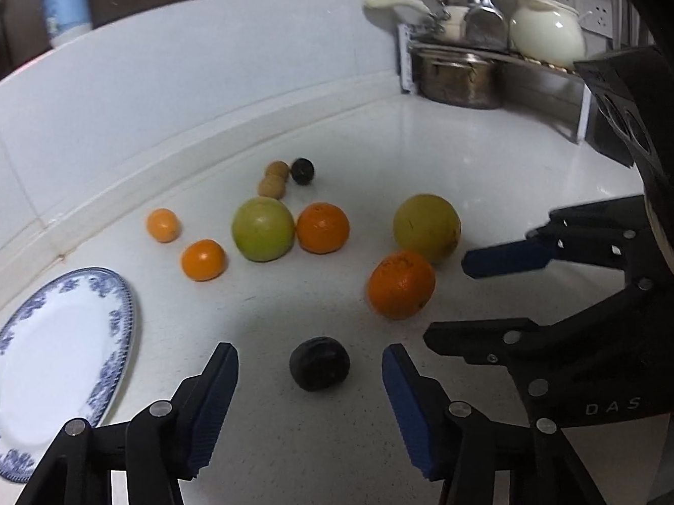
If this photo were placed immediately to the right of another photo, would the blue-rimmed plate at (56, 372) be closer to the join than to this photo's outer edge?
yes

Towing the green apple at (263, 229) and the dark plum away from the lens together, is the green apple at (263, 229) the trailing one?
no

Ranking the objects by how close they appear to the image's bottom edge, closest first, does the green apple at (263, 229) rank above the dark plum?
no

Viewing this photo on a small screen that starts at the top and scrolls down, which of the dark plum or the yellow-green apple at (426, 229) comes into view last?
the dark plum

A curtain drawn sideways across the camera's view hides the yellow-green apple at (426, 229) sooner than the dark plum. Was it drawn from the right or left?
right

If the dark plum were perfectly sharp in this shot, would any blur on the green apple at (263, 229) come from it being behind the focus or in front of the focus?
behind the focus

